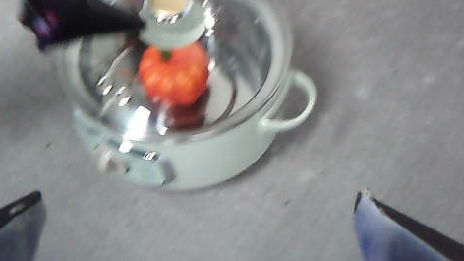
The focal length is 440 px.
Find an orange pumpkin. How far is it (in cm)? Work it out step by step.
Location: (175, 75)
Endpoints: (139, 73), (207, 73)
Size in the image = 207 - 139 = 68 px
True size ≈ 7.8 cm
Depth = focal length × true size / size in the image = 440 × 7.8 / 68 = 50.5 cm
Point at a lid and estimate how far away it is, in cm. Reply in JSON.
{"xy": [243, 32], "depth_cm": 52.6}
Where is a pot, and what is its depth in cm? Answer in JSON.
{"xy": [145, 141], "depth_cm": 39.9}
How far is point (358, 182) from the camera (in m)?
0.52
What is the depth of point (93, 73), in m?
0.51
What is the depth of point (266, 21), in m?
0.48
